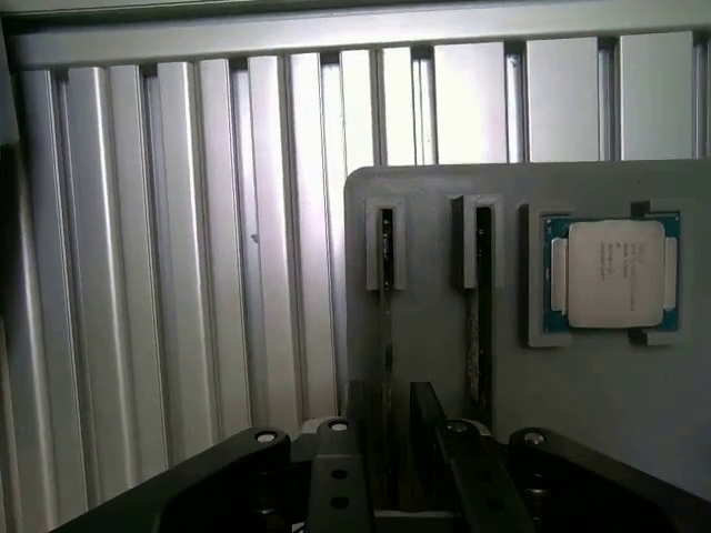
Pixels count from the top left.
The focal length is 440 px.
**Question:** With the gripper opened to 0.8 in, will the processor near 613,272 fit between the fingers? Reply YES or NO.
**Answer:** NO.

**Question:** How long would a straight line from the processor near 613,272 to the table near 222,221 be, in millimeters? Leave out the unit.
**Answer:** 165

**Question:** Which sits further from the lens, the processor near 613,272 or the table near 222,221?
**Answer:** table

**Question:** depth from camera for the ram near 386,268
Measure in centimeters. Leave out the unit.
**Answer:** 16.5

